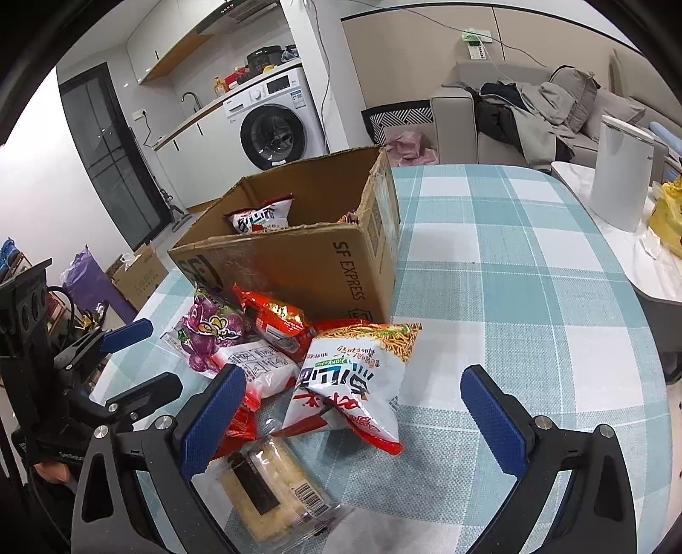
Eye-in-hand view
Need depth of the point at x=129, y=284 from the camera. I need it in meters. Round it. 1.11 m
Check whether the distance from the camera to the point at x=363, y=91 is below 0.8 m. no
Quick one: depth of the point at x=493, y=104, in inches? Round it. 35 in
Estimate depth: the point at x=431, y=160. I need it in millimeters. 1594 mm
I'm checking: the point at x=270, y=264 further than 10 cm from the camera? yes
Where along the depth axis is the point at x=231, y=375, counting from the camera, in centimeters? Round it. 9 cm
